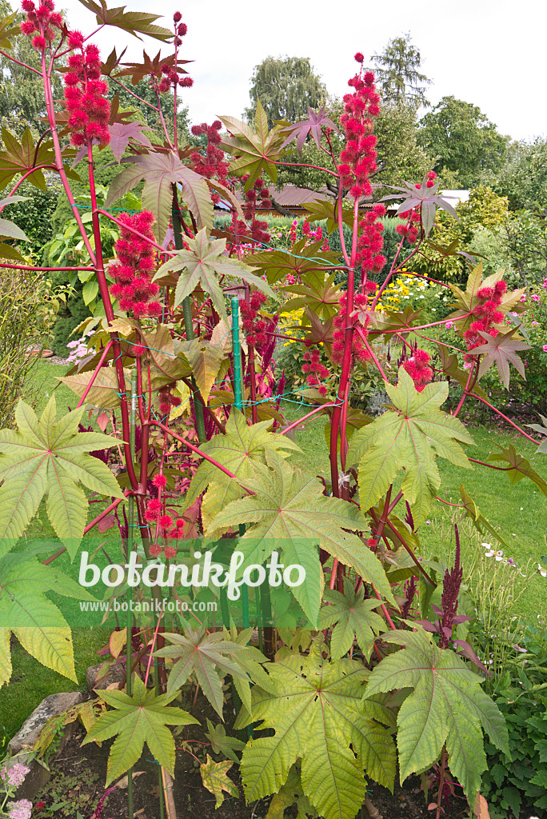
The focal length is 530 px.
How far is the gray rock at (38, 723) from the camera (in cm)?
179.0
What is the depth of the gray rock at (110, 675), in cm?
187.3
